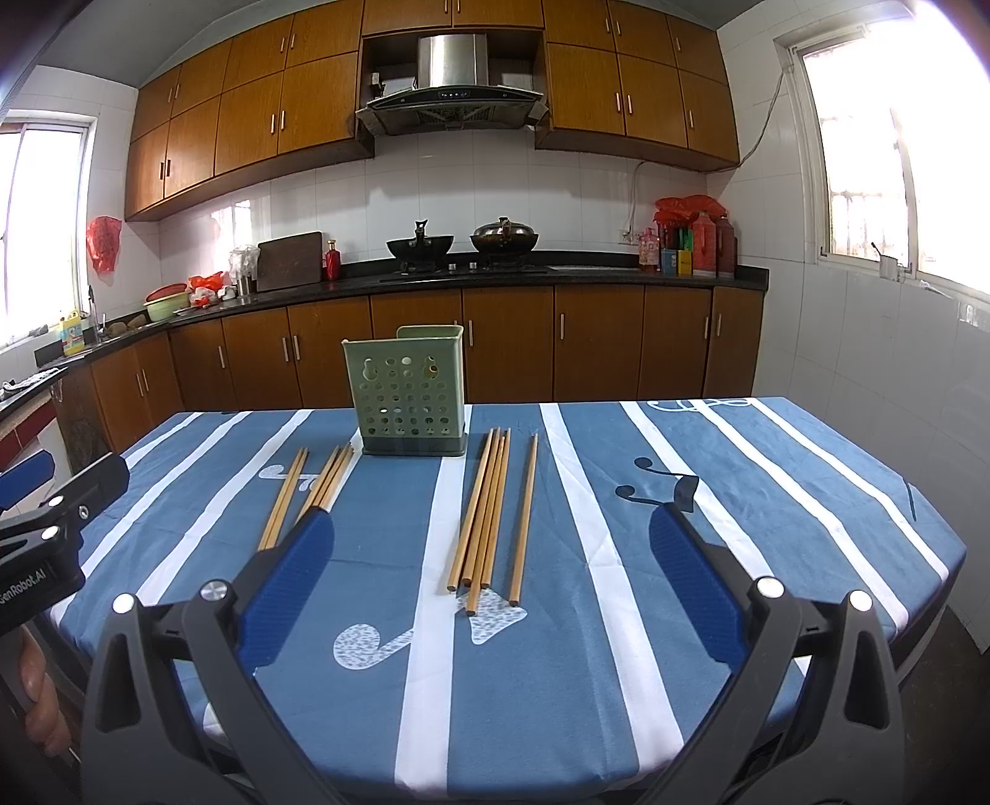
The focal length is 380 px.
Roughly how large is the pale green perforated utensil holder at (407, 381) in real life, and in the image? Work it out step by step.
Physical size ≈ 15.5 cm
Opposite edges: (402, 327), (407, 454)
Size in pixels = √((407 − 402)² + (454 − 327)²) = 127 px
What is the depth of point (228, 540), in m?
0.28
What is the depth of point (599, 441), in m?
0.47
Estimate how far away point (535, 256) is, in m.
1.97
